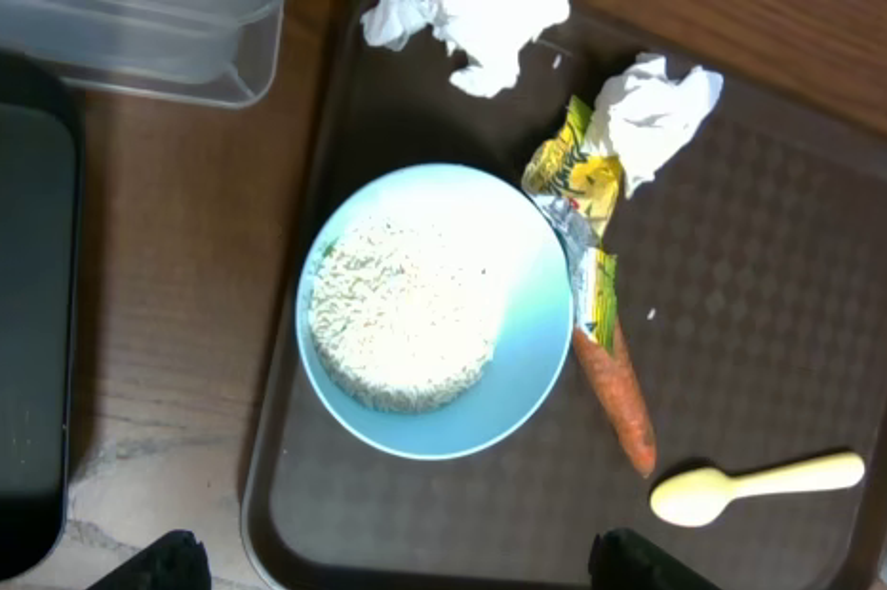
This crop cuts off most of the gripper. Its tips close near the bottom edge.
the yellow spoon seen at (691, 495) depth (from camera): 13.7 inches
the bowl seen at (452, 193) depth (from camera): 10.3 inches
the carrot depth (from camera): 12.2 inches
